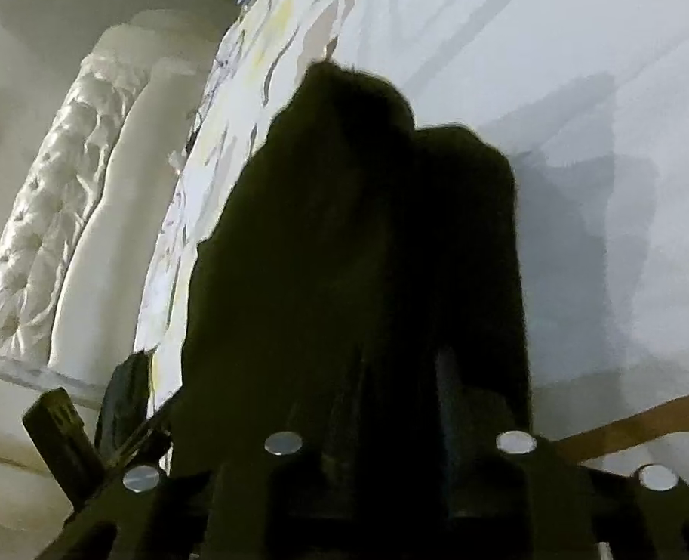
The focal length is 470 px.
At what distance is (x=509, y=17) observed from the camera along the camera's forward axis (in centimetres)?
19.0

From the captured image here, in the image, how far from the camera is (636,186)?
0.115m

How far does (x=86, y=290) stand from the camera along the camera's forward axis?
1259 millimetres

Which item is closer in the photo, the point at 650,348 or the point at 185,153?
the point at 650,348

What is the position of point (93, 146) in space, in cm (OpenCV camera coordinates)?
(-93.2, -45.8, 147.2)

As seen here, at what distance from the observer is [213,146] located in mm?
1056

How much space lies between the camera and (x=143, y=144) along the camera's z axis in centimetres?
149.3

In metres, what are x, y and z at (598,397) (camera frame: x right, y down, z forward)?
(0.069, 0.034, 0.112)

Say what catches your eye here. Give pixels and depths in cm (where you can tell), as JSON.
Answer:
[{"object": "white tufted headboard", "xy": [47, 218], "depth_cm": 132.3}, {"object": "pants", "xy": [356, 232]}]

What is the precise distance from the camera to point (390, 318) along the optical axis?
110 millimetres

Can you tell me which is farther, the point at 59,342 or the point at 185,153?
the point at 185,153

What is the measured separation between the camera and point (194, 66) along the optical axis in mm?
1689

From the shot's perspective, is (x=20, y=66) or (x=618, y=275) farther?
(x=20, y=66)

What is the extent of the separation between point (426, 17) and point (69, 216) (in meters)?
1.456

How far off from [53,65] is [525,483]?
7.883 ft

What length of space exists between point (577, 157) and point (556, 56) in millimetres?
52

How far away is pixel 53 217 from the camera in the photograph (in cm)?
132.9

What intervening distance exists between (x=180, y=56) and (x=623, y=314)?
1985mm
